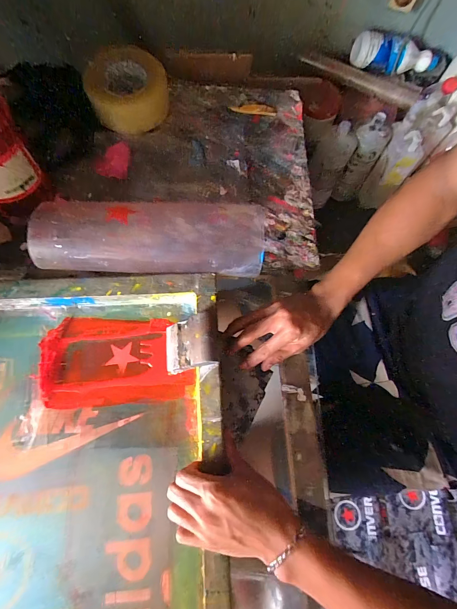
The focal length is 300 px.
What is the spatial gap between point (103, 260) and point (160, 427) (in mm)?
230

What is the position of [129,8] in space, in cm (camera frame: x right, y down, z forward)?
(-24.3, -73.0, 74.2)

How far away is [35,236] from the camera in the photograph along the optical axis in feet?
1.24

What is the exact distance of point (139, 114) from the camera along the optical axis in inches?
20.80

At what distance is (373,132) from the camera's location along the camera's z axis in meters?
0.65

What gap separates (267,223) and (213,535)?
1.377 feet

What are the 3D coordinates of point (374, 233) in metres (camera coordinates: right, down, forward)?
(0.195, -0.095, 0.403)

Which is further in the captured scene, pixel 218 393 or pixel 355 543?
pixel 355 543

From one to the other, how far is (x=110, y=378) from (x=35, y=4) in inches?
37.70

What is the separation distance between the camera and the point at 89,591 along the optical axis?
0.34 metres

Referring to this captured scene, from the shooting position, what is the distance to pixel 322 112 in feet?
2.44

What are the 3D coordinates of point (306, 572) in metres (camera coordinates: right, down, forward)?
(0.071, 0.247, 0.277)

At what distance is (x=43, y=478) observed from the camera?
36.6 centimetres

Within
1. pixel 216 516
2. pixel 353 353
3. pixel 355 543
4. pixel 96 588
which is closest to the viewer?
pixel 216 516

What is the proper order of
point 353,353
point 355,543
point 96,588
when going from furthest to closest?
point 355,543 > point 353,353 > point 96,588

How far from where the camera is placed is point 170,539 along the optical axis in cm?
34.9

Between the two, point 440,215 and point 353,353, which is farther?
point 353,353

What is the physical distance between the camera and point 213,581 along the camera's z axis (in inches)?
12.19

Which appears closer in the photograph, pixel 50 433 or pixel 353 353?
pixel 50 433

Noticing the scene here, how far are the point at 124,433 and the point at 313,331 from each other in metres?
0.28

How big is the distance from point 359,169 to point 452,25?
1.438 ft

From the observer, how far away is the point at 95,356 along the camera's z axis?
41.4 centimetres

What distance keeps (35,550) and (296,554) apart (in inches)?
11.61
